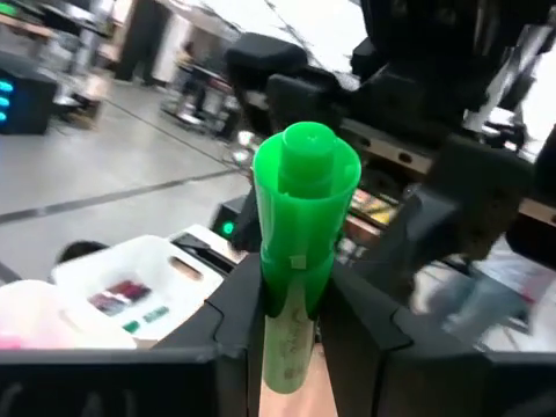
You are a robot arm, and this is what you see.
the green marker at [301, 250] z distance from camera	8 cm.
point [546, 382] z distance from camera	4 cm.
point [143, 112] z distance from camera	479 cm.
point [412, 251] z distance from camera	14 cm.
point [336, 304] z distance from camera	8 cm.
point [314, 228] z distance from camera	7 cm.
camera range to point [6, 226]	186 cm.
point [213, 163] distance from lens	447 cm.
